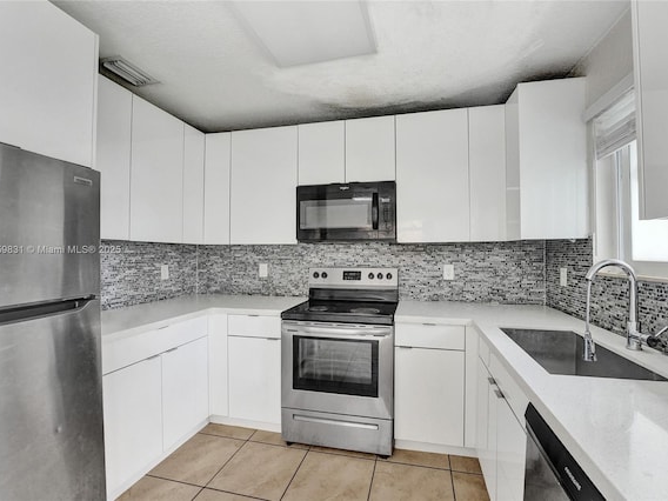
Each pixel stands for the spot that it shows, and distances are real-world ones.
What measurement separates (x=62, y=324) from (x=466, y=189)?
222 cm

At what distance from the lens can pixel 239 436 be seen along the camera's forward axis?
2.20 m

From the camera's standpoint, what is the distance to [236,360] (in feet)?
7.38

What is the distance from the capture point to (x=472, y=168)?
6.93 ft

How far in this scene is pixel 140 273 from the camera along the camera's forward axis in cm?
244

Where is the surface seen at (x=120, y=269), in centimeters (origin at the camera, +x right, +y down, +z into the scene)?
(-149, 14, 227)

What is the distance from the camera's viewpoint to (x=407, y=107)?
235cm

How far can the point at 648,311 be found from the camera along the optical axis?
4.19 feet

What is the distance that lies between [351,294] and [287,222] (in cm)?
76

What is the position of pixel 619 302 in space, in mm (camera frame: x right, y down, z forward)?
(1370, 251, 1454)

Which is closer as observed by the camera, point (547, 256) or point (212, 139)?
point (547, 256)

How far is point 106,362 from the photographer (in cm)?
156

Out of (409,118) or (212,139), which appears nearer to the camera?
(409,118)

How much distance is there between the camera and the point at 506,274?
2312 millimetres

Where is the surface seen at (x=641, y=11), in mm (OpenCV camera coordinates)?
(785, -610, 770)

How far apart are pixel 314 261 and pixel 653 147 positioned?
7.20 ft

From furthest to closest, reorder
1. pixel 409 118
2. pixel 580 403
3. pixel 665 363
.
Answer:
pixel 409 118, pixel 665 363, pixel 580 403

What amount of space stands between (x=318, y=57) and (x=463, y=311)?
1759 mm

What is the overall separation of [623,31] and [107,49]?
100 inches

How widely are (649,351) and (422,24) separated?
1.71 m

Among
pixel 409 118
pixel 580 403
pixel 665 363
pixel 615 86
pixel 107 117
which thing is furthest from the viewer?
pixel 409 118

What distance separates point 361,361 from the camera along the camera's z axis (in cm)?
199

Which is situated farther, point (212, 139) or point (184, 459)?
point (212, 139)
